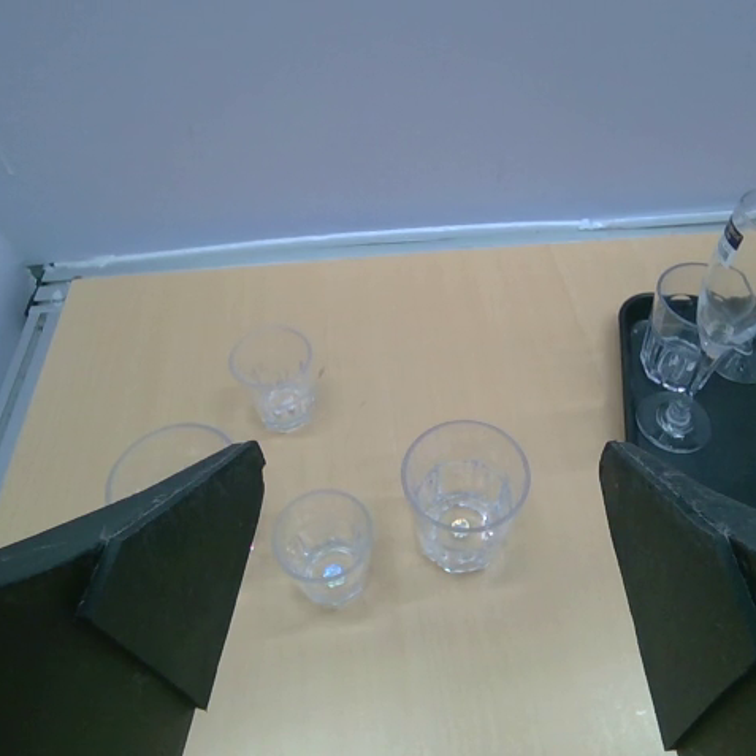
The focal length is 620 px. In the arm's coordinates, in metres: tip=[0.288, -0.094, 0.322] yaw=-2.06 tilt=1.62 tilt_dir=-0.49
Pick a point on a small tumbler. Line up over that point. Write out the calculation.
Small tumbler: at (463, 468)
Where the gripper would land: (432, 747)
Gap right in the image ≈ 0.019 m
Gap up in the image ≈ 0.175 m
Image right, in the arm's axes = (cos(yaw), sin(yaw)) = (cos(-2.06), sin(-2.06)) = (-0.470, -0.883)
Image up, in the arm's axes = (-sin(yaw), cos(yaw)) = (0.883, -0.470)
Move = gap right · image right + gap up · image up = 0.019 · (-0.470, -0.883) + 0.175 · (0.883, -0.470) = (0.146, -0.099) m
Target = tip + move = (0.288, -0.094) + (0.146, -0.099) = (0.434, -0.193) m
Length of the move = √(0.146² + (-0.099)²) = 0.176 m
Already lined up (within 0.02 m)? 0.176 ≥ 0.02, so no
